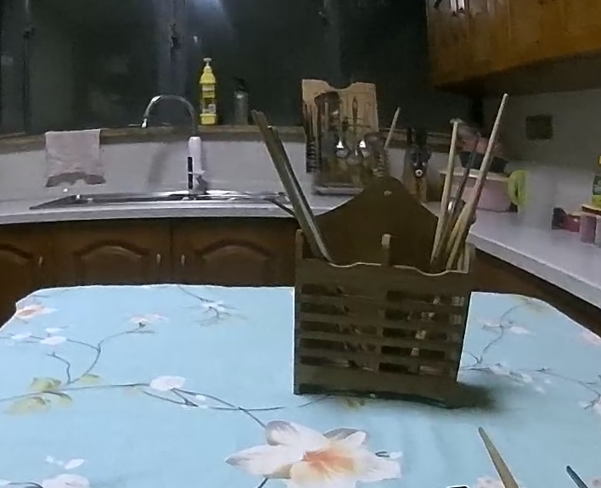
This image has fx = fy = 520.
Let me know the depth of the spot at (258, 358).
51.0 centimetres

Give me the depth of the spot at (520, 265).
93.7 centimetres

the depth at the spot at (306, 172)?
197.8 centimetres

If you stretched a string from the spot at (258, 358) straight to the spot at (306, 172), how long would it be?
151.9 centimetres

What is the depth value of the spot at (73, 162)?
187.0 centimetres

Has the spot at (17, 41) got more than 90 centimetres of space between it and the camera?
yes

